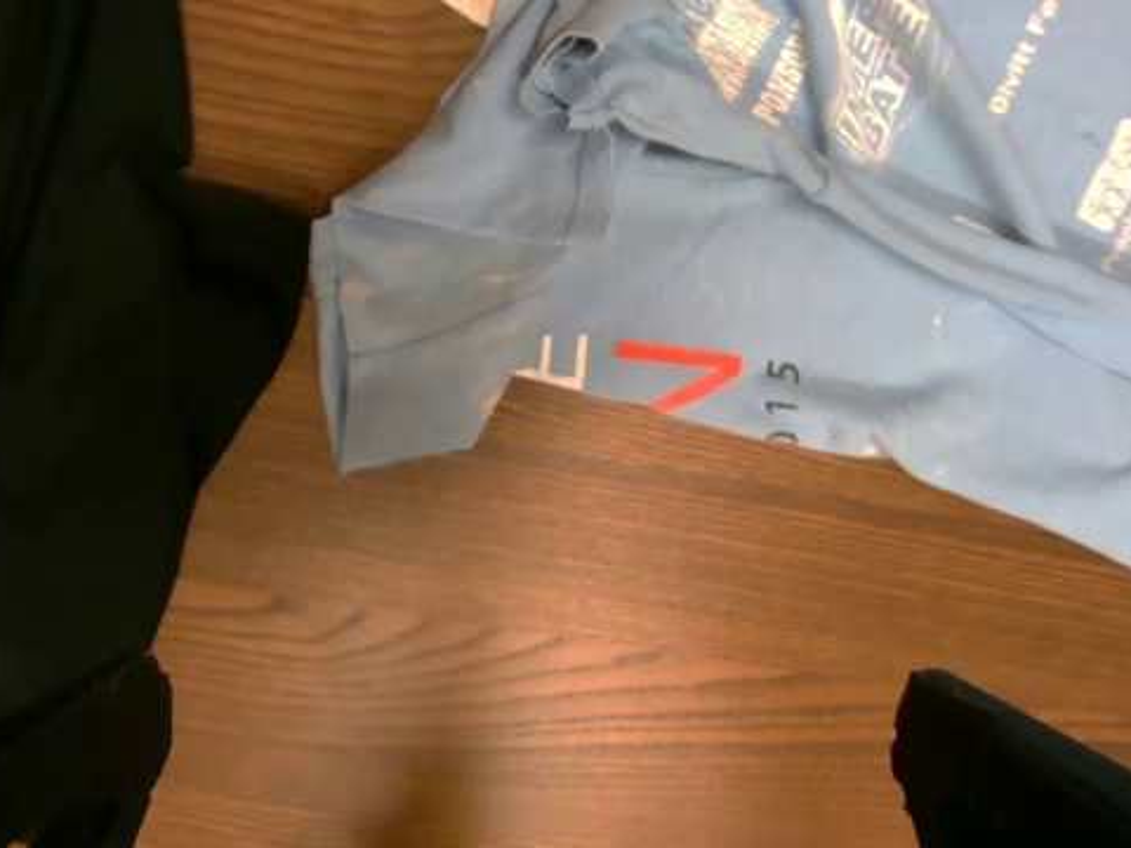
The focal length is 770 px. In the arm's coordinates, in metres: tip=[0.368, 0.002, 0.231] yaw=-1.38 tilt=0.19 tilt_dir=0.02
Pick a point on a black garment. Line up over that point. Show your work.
Black garment: pixel (41, 293)
Where the gripper would land: (517, 358)
Error right in the picture ≈ -0.187 m
Error up in the picture ≈ 0.027 m
Picture right, in the arm's axes = (cos(yaw), sin(yaw)) = (cos(-1.38), sin(-1.38)) = (0.190, -0.982)
Picture up, in the arm's axes = (-sin(yaw), cos(yaw)) = (0.982, 0.190)
Move = error right × picture right + error up × picture up = -0.187 × (0.190, -0.982) + 0.027 × (0.982, 0.190) = (-0.009, 0.189) m
New position = tip + move = (0.368, 0.002) + (-0.009, 0.189) = (0.359, 0.191) m
Distance to move = √((-0.009)² + 0.189²) = 0.189 m
Lined up before the move (within 0.02 m)? 0.189 ≥ 0.02, so no
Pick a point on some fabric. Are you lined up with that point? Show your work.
Fabric: pixel (861, 227)
Where the gripper would land: (517, 358)
Error right in the picture ≈ 0.139 m
Error up in the picture ≈ 0.055 m
Picture right, in the arm's axes = (cos(yaw), sin(yaw)) = (cos(-1.38), sin(-1.38)) = (0.190, -0.982)
Picture up, in the arm's axes = (-sin(yaw), cos(yaw)) = (0.982, 0.190)
Move = error right × picture right + error up × picture up = 0.139 × (0.190, -0.982) + 0.055 × (0.982, 0.190) = (0.080, -0.126) m
New position = tip + move = (0.368, 0.002) + (0.080, -0.126) = (0.448, -0.124) m
Distance to move = √(0.080² + (-0.126)²) = 0.149 m
Lined up (within 0.02 m)? 0.149 ≥ 0.02, so no
